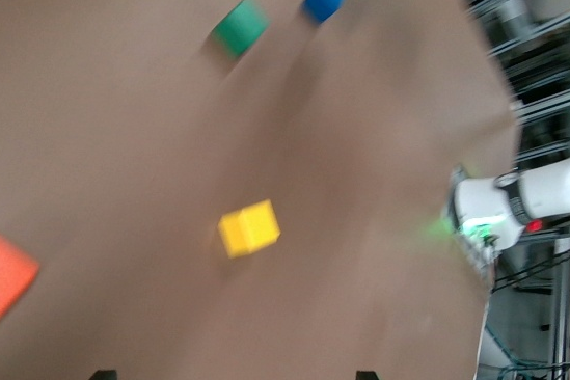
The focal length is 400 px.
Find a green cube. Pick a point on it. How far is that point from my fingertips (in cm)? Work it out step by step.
Where the fingertips would meet: at (238, 378), depth: about 16.4 cm
Green cube: at (243, 25), depth: about 56.4 cm
Forward = object depth - fingertip depth = 56.4 - 16.4 = 40.0 cm
Right of the fingertips: about -1.8 cm
Down from the fingertips: about -34.6 cm
Distance = sqrt(forward^2 + right^2 + down^2) = sqrt(40.0^2 + (-1.8)^2 + (-34.6)^2) = 52.9 cm
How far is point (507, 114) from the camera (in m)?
1.34
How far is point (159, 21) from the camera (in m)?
0.53
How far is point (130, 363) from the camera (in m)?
0.43
